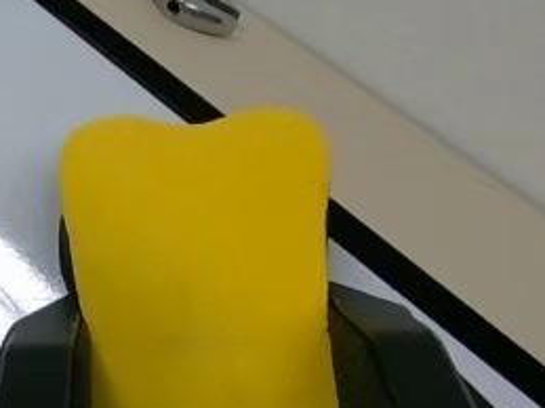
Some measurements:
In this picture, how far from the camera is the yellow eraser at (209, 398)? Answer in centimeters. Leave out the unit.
8.8
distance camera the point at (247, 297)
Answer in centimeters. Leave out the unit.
9.3
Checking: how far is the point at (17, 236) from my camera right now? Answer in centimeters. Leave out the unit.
12.0
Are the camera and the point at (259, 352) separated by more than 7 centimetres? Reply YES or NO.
YES
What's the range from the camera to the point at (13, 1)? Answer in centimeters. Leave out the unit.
13.7
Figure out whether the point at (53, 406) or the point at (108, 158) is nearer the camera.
point at (53, 406)
